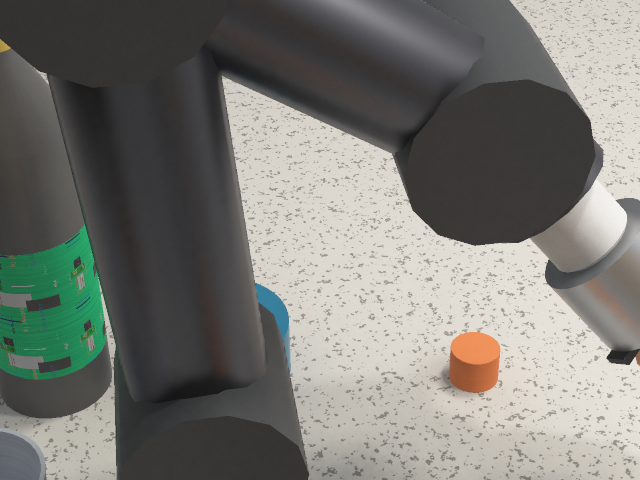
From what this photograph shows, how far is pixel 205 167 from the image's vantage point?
63.2cm

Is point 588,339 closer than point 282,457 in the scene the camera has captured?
No

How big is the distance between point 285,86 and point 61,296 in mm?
334

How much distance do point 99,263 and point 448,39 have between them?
0.222 m

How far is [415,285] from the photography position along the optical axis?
3.582 feet

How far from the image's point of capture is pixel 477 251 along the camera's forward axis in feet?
3.707

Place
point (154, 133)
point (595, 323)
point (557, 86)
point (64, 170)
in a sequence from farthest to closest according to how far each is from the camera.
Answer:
point (64, 170) > point (595, 323) > point (557, 86) > point (154, 133)

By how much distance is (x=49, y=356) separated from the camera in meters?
0.932

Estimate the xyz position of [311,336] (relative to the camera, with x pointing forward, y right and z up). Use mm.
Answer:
(1039, -7, -79)

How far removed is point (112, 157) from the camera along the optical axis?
614 mm

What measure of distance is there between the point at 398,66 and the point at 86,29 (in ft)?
0.585

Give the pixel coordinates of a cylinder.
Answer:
(474, 362)

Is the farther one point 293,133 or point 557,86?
point 293,133

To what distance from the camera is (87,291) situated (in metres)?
0.927

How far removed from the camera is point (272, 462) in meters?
0.721

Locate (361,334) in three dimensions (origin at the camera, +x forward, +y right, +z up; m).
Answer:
(1.040, 0.034, -0.077)

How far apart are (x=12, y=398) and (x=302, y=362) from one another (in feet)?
0.742

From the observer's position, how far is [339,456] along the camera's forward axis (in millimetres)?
929
